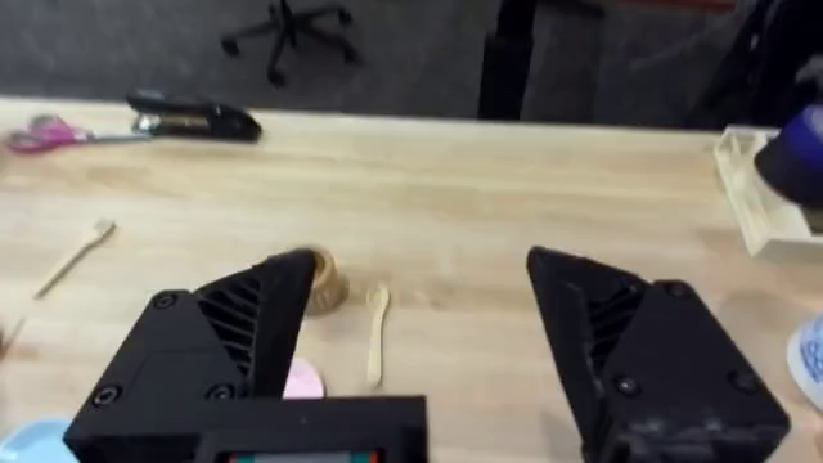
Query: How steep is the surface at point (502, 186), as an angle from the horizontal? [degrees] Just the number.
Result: 0
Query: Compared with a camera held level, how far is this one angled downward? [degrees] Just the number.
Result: 52
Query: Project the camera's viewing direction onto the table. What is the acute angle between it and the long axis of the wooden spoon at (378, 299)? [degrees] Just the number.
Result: 0
